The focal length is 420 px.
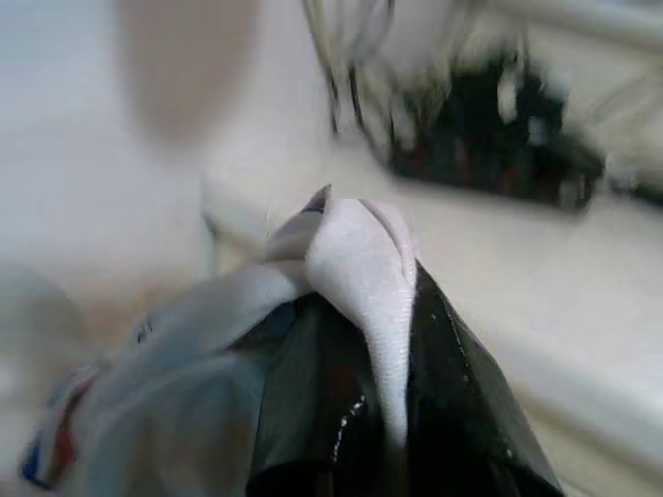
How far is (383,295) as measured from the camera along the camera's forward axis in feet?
0.215

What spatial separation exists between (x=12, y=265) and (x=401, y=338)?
0.767ft

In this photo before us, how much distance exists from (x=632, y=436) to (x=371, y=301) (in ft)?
0.847

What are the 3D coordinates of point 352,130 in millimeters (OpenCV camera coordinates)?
(23, -121, 449)

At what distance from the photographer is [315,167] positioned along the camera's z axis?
0.427 m

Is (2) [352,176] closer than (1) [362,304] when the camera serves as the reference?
No

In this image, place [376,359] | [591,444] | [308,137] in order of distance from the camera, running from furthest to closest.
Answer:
[308,137] > [591,444] > [376,359]

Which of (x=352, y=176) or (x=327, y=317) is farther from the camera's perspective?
(x=352, y=176)

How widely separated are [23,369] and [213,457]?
231 millimetres

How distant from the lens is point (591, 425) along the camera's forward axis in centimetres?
23.9

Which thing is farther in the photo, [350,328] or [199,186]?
[199,186]

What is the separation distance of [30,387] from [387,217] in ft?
0.900

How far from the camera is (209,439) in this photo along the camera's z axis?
81 millimetres

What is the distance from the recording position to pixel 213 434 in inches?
3.16

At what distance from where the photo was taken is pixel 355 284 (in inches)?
2.59

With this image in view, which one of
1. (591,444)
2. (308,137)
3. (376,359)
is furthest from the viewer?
(308,137)

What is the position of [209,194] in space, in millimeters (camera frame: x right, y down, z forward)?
(-95, -39, 328)

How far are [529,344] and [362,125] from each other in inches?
10.88

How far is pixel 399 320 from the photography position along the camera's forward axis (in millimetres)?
63

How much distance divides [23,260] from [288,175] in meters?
0.225

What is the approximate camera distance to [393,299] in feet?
0.216

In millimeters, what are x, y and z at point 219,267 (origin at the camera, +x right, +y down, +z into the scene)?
(-91, 19, 339)

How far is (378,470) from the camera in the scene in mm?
61
